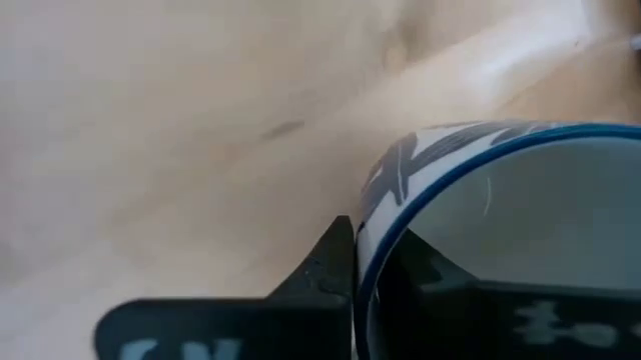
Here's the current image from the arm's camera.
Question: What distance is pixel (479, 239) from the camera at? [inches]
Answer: That's 4.9 in.

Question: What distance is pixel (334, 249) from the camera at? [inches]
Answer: That's 3.1 in.

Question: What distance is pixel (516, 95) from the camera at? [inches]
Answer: That's 8.3 in.

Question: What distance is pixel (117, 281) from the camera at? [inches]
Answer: That's 5.4 in.

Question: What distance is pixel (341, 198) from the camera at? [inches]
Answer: That's 6.8 in.

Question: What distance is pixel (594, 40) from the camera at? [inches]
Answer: That's 9.2 in.

